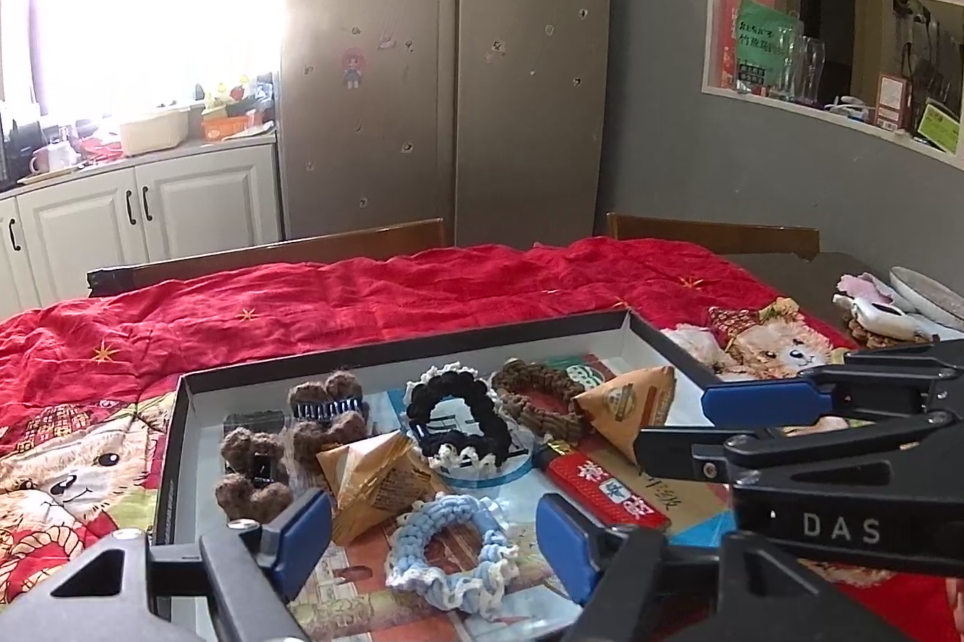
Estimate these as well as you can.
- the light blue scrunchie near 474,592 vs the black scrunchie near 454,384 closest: The light blue scrunchie
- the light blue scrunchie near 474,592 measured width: 5.5 cm
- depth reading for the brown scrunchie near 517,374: 33.5 cm
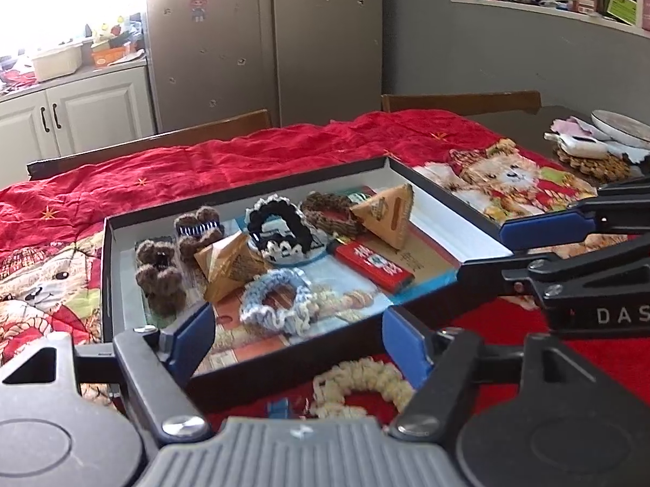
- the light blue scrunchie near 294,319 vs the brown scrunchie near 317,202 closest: The light blue scrunchie
